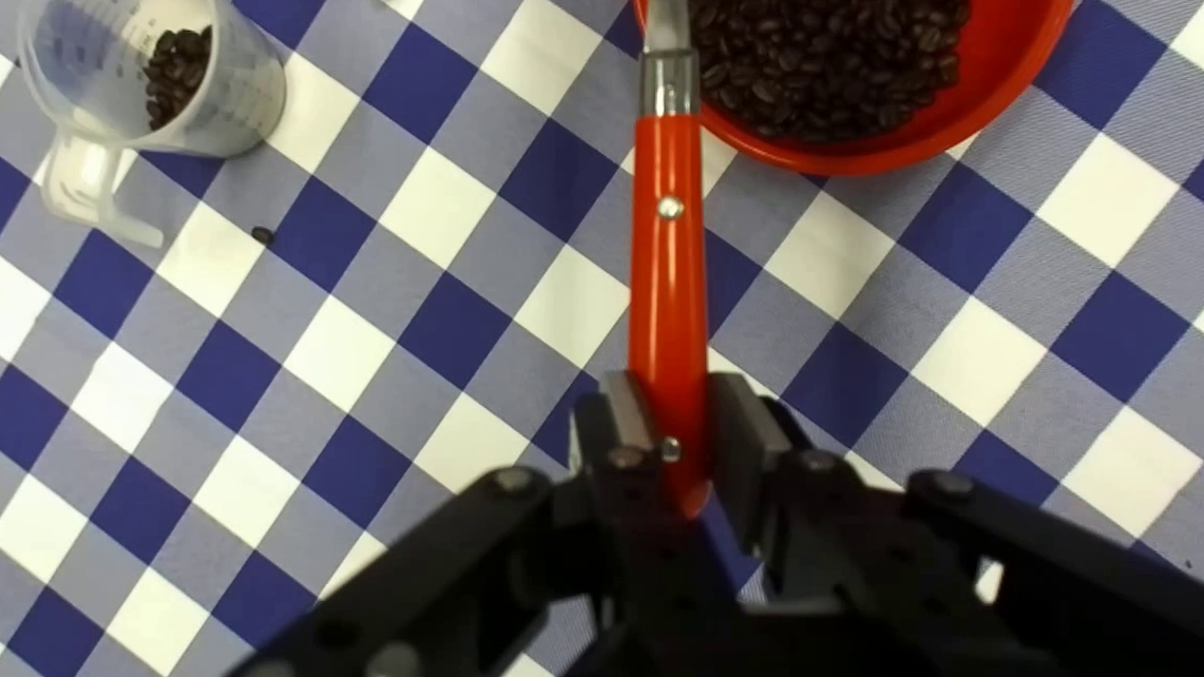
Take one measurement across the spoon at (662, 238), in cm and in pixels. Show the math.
Real size ≈ 1.6 cm
Opposite edges: (631, 238), (704, 238)
Size in pixels = 704 - 631 = 73 px
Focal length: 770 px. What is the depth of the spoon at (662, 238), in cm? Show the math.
Depth = focal length × real size / size in pixels = 770 × 1.6 / 73 = 16.9 cm
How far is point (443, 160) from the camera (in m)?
0.37
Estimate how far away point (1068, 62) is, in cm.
33.3
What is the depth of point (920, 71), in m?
0.33
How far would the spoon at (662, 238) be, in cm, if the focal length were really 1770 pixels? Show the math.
Depth = focal length × real size / size in pixels = 1770 × 1.6 / 73 = 38.8 cm
